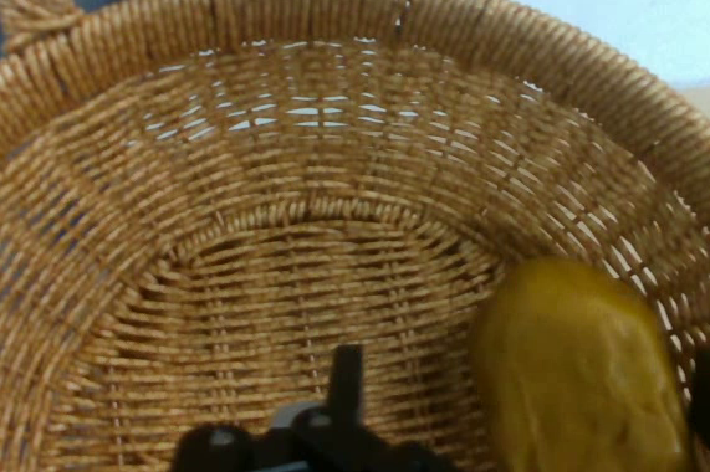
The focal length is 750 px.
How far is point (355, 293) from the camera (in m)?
0.254
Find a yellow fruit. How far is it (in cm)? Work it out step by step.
Location: (578, 388)
Opposite edges: (487, 424), (669, 357)
Span in the image = sqrt((669 - 487)^2 + (424 - 357)^2) = 194 px
Actual span ≈ 4.9 cm
Distance = focal length * actual span / span in the image = 750 * 4.9 / 194 = 18.9 cm
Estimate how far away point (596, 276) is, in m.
0.204
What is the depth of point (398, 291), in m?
0.255
